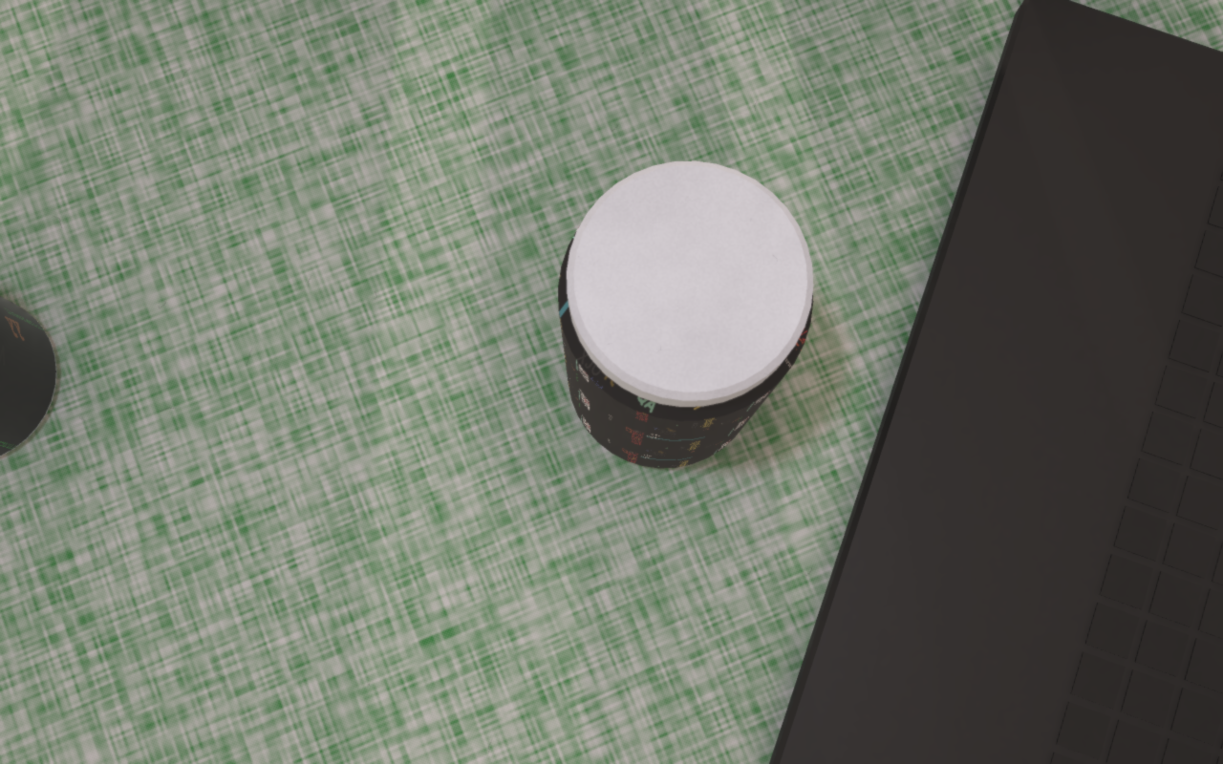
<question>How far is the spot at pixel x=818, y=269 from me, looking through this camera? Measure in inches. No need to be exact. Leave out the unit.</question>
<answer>20</answer>
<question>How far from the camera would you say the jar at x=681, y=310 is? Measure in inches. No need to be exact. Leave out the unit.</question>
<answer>14</answer>
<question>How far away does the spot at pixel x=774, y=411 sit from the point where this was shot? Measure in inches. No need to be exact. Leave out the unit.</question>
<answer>20</answer>
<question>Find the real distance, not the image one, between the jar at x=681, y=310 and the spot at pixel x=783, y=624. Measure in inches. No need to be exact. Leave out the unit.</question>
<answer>7</answer>
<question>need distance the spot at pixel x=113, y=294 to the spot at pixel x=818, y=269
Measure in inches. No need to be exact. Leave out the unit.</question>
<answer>11</answer>
